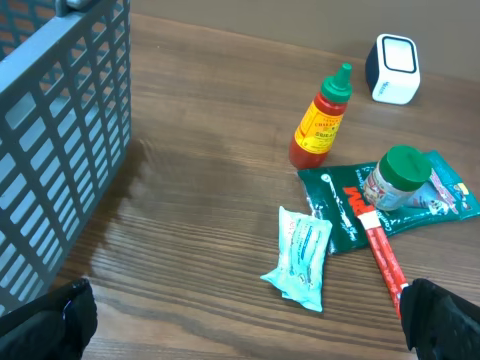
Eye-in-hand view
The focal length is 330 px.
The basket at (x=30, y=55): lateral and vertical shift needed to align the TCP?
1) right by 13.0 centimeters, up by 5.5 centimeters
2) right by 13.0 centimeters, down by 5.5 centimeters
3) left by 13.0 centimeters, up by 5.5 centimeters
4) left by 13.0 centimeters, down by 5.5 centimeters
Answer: 3
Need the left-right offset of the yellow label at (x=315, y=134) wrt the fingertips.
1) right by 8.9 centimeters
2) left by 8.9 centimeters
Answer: 1
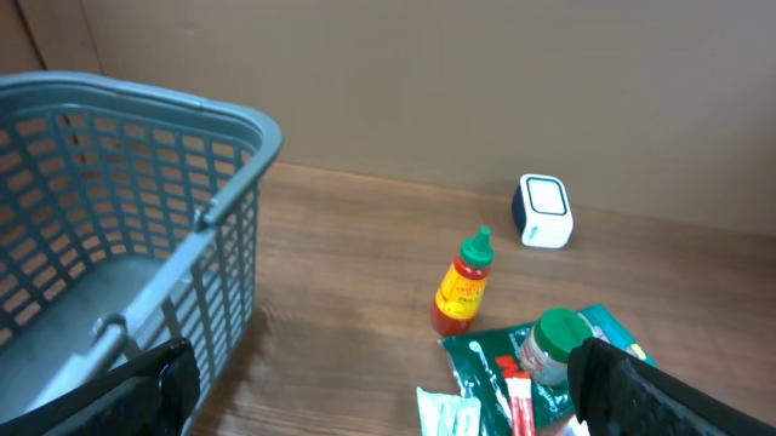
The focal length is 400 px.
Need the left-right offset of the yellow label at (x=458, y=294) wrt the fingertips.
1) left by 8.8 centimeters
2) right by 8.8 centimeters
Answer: 2
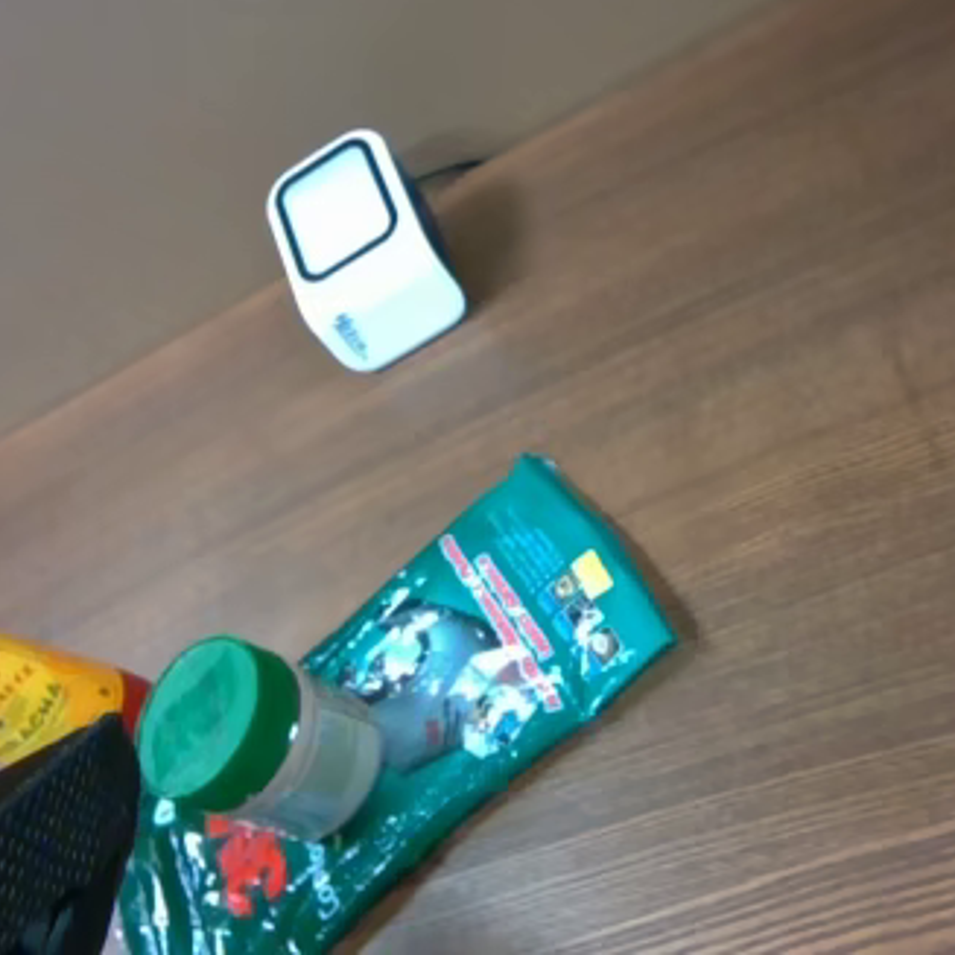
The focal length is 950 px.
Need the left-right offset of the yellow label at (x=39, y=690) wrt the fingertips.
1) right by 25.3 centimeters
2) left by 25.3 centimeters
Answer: 2
